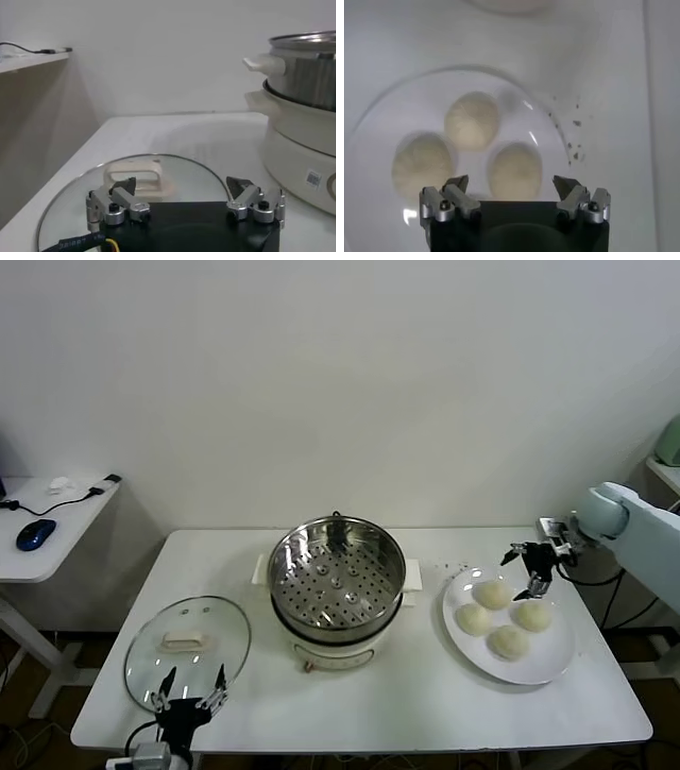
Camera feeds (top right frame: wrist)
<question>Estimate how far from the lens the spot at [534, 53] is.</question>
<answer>368 mm</answer>
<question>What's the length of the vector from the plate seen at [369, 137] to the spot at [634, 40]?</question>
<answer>464 mm</answer>
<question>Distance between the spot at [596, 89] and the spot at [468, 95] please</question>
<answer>215 mm</answer>
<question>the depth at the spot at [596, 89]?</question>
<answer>385 mm</answer>
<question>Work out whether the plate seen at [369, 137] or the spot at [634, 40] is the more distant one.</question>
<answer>the spot at [634, 40]</answer>
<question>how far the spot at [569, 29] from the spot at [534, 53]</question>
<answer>78 mm</answer>
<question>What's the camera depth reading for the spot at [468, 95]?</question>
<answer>329 mm</answer>
